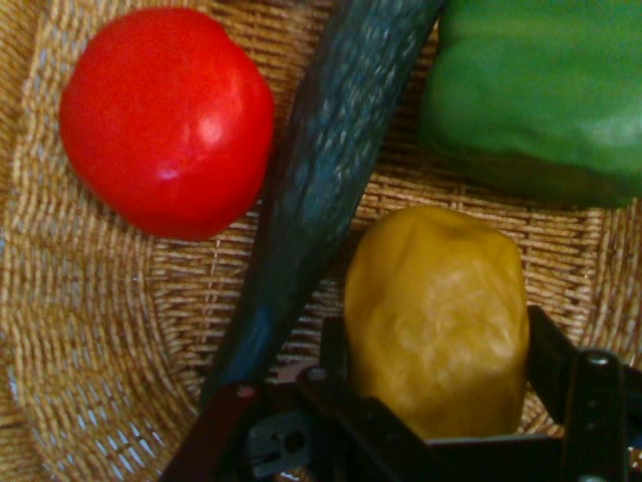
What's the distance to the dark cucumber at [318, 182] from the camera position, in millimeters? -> About 189mm
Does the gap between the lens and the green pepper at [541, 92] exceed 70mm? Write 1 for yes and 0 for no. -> 1
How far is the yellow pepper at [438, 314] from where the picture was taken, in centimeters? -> About 15.7cm
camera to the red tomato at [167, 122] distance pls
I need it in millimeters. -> About 187mm
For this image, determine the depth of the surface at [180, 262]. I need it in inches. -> About 9.3in
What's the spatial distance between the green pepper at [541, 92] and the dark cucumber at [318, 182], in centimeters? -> About 6.9cm
